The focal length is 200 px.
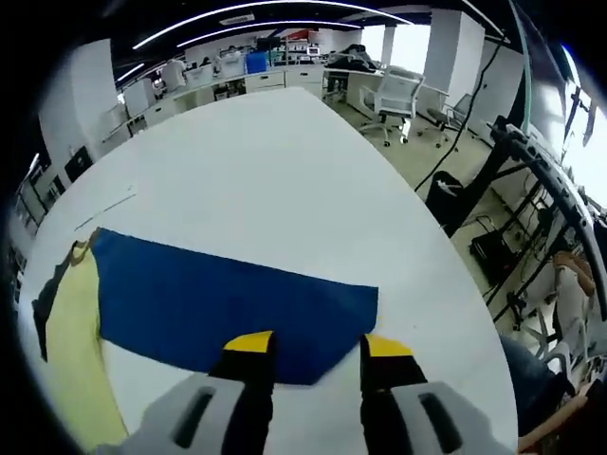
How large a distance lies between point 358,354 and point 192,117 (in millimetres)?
832

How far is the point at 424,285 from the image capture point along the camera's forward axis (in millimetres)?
171

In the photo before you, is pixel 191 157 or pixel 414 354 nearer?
pixel 414 354

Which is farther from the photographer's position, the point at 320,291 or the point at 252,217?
the point at 252,217

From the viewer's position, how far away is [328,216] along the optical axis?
0.223 metres

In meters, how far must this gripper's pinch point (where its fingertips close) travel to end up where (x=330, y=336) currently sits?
0.025

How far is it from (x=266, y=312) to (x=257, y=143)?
0.314 metres

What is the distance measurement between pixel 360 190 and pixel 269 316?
0.189m

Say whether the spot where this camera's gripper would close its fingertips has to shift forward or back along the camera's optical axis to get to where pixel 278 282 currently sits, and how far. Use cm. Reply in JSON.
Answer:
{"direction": "forward", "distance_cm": 4.4}

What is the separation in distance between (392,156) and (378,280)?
1.965 m

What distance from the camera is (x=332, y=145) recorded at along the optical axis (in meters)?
0.325

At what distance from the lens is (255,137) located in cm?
35.2

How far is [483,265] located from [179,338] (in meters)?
1.640

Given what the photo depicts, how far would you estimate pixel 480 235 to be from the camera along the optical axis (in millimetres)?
1224

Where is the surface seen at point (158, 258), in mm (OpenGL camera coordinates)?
(-180, -18, -181)

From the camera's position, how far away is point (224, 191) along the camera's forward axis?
25.2 centimetres

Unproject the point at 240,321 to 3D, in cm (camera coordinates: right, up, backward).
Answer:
(-6.1, -6.6, -15.0)

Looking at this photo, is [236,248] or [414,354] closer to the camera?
[414,354]

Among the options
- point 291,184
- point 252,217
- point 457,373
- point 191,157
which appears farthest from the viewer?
point 191,157

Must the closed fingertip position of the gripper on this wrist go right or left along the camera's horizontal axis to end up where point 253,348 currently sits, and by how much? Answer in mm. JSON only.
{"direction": "left", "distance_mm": 41}

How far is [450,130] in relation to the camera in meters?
2.437

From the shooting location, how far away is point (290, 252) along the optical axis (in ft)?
0.637

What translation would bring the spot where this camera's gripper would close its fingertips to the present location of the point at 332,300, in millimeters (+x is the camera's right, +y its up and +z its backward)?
(4, 7, -33)

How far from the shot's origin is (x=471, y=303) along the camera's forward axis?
0.155 meters

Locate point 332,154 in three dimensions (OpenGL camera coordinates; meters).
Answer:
(0.031, 0.144, -0.304)

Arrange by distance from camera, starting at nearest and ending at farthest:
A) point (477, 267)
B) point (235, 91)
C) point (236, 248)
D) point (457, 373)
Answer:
point (457, 373), point (236, 248), point (477, 267), point (235, 91)

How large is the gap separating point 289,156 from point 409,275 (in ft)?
0.815
